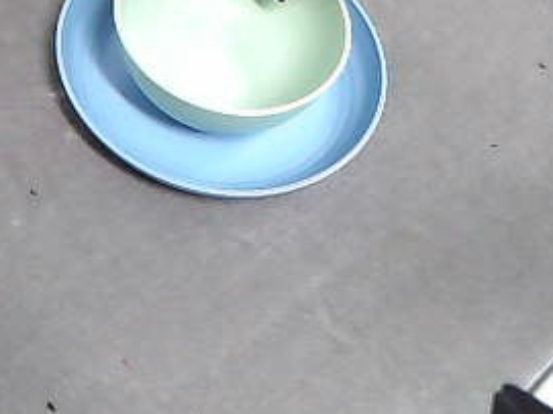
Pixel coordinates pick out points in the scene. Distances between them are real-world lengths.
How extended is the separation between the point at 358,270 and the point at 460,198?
0.280 feet

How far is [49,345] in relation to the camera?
46.2cm

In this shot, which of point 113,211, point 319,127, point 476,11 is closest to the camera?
point 113,211

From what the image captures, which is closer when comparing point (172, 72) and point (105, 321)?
point (105, 321)

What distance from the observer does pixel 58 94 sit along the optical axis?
0.539m

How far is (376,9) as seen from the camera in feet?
2.075

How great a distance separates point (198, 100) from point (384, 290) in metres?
0.147

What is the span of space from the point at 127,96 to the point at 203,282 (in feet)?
0.404

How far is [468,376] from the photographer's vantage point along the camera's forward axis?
1.672 feet

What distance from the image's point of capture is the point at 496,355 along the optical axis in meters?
0.520

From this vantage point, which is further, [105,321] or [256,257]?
[256,257]

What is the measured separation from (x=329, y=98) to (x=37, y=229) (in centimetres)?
19.5

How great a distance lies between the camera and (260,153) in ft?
1.777

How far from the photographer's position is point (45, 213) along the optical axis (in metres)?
0.498

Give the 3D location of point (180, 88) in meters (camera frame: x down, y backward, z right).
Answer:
(-0.072, -0.556, -0.058)

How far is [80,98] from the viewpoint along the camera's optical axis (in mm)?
519

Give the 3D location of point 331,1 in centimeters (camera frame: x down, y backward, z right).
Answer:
(-12.1, -54.9, 3.2)

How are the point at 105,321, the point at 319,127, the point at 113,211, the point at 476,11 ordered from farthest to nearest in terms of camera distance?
the point at 476,11, the point at 319,127, the point at 113,211, the point at 105,321

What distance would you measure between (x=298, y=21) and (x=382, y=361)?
0.209 meters

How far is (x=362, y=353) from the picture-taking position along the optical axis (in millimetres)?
501

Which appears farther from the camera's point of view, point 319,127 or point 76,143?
point 319,127

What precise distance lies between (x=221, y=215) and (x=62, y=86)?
125mm

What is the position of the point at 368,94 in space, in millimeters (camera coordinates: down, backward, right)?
(-68, -567, 55)
